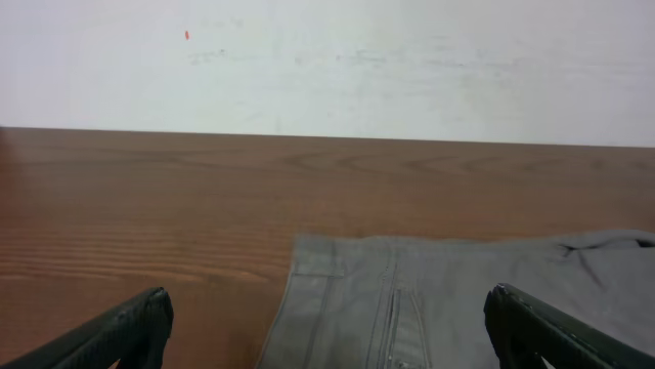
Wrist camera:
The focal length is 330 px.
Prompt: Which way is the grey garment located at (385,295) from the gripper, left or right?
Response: right

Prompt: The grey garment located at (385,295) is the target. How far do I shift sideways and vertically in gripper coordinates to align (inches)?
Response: right by 2.0, down by 6.0

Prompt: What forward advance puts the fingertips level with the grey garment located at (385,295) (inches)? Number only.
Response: 6.3

